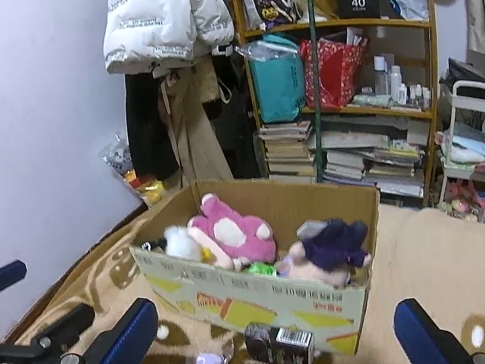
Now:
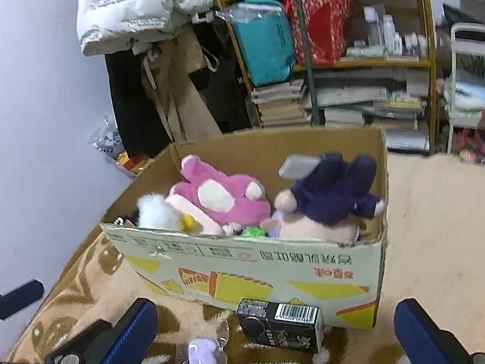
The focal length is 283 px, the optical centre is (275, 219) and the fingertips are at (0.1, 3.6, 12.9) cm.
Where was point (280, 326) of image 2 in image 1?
[279, 347]
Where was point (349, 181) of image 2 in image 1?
[346, 239]
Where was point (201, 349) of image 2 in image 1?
[208, 361]
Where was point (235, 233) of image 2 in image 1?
[244, 267]
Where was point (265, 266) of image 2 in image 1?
[274, 298]
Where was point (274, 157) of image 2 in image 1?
[283, 205]
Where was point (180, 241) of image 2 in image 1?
[206, 272]
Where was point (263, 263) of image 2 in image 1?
[273, 295]
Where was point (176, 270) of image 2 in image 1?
[195, 294]
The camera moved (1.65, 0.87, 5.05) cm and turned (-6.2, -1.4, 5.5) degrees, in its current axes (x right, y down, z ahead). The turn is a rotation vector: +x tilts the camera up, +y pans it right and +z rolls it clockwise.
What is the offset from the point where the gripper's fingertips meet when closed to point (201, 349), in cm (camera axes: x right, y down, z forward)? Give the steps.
Same point in image 1: (208, 361)
Lens distortion: large, but it has little effect on this depth
Corrected for the turn = (208, 361) rotated by (6.2, 1.4, -5.5) degrees = (230, 329)
Disparity in x = 230 - 201 = 29 px
Pixels from centre = 230 - 275 = -45 px
Depth = (focal length × move right - pixels from centre × move ahead) / disparity = (283 × 1.65 - (-45) × 5.05) / 29 = (466.95 - (-227.25)) / 29 = 694.2 / 29 = 23.9 cm
Right of the camera ≈ -6.9 cm
Down from the camera ≈ 12.1 cm
Offset = (right, down, depth) - fingertips = (-6.9, 12.1, 23.9) - (0.1, 3.6, 12.9) = (-7.0, 8.5, 11.0) cm
If I closed now, would that point be between the fingertips? no
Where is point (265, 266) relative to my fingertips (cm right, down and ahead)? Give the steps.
Same point in image 1: (274, 298)
Lens distortion: small
Corrected for the turn = (274, 298) rotated by (6.2, 1.4, -5.5) degrees = (287, 265)
Disparity in x = 287 - 265 = 22 px
Pixels from centre = 287 - 275 = 12 px
Depth = (focal length × move right - pixels from centre × move ahead) / disparity = (283 × 1.65 - 12 × 5.05) / 22 = (466.95 - 60.6) / 22 = 406.35 / 22 = 18.5 cm
Right of the camera = (x - centre x) × depth / focal length = (265 - 275) × 18.5 / 283 = -0.7 cm
Down from the camera = (y - centre y) × depth / focal length = (266 - 219) × 18.5 / 283 = 3.1 cm
Offset = (right, down, depth) - fingertips = (-0.7, 3.1, 18.5) - (0.1, 3.6, 12.9) = (-0.8, -0.5, 5.6) cm
If I closed now, would that point be between the fingertips? no
